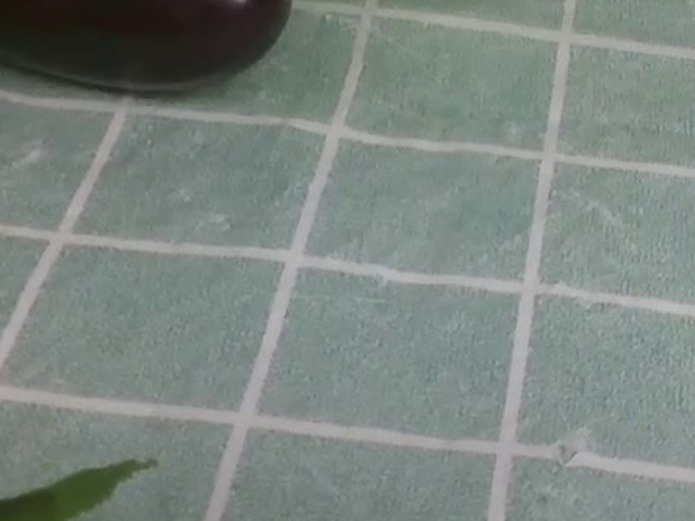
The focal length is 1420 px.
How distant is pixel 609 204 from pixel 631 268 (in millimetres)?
19

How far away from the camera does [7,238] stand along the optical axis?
0.297m

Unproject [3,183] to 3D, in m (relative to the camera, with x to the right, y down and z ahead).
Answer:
(-0.071, -0.016, 0.309)

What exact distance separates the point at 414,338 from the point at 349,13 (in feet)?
0.342

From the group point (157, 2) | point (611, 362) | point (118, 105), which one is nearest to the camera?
point (611, 362)

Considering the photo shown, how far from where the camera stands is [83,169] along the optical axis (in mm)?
310

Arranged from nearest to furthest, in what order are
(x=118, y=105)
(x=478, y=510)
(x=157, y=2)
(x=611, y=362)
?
(x=478, y=510) < (x=611, y=362) < (x=157, y=2) < (x=118, y=105)

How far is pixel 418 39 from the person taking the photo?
1.108 feet

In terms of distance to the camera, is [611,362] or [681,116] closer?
[611,362]

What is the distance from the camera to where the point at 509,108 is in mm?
320

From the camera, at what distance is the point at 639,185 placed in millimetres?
301

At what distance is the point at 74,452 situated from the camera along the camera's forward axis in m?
0.260

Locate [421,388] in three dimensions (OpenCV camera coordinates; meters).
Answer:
(0.014, 0.024, 0.266)

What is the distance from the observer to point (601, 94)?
1.057 ft

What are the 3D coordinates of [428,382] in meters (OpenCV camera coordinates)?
(0.015, 0.023, 0.267)

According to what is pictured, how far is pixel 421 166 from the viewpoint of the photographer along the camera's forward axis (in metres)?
0.307

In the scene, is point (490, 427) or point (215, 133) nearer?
point (490, 427)

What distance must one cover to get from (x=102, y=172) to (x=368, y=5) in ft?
0.264

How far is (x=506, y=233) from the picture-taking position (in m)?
0.293

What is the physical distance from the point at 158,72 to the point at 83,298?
0.054 meters

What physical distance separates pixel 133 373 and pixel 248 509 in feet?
0.125

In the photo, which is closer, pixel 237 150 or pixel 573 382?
pixel 573 382

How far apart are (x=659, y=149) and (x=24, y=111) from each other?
0.141 m
